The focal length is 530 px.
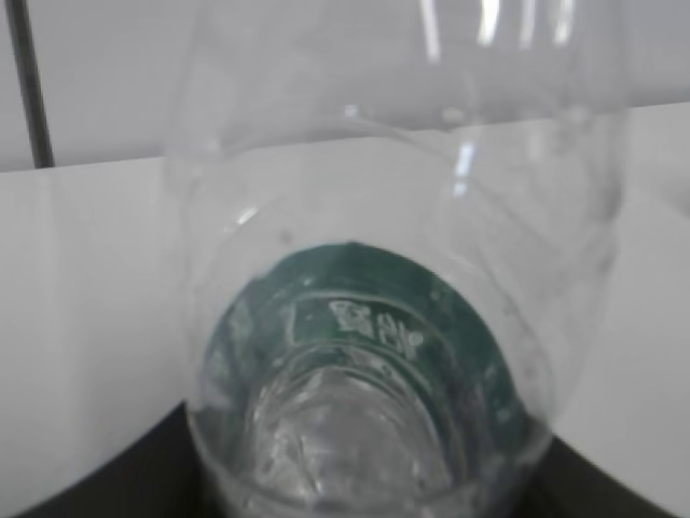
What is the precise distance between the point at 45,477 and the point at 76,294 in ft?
0.228

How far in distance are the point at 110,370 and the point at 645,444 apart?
177 mm

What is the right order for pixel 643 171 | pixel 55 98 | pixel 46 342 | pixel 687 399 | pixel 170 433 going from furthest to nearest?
pixel 643 171
pixel 55 98
pixel 687 399
pixel 46 342
pixel 170 433

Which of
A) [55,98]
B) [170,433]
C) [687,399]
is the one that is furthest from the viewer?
[55,98]

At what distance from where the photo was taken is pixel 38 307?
18.3 cm

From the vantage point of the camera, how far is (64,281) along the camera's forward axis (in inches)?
7.67

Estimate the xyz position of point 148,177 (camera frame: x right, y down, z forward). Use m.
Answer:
(-0.096, -0.031, 0.260)

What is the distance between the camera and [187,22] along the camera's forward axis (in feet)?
0.834

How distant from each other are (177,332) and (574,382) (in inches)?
5.73

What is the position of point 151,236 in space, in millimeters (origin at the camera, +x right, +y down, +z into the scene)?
(-81, -2, 224)

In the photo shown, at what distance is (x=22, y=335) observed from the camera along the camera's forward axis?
0.173 meters

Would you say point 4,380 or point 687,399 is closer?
point 4,380

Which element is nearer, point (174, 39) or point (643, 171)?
point (174, 39)

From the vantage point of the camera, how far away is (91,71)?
0.246 metres

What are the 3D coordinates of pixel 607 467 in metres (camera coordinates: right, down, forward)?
(0.084, 0.072, 0.170)

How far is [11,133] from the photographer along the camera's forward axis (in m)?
0.245

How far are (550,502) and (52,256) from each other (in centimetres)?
19.5

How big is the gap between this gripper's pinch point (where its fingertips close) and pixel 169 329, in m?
0.092

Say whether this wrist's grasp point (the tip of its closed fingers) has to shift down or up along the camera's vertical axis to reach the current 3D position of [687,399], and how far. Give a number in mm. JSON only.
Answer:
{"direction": "down", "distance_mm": 28}

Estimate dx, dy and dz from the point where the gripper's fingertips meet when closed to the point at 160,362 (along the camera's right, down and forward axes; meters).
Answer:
(-0.063, 0.008, 0.054)

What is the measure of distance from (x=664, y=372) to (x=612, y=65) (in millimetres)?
338

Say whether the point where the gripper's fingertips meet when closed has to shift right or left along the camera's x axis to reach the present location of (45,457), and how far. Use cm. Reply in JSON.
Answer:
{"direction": "left", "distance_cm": 8.2}

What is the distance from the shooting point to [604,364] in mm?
208

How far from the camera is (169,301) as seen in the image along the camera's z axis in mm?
198

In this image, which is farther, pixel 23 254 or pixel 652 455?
pixel 23 254

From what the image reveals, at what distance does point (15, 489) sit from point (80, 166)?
0.162m

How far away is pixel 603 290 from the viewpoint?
24.9 cm
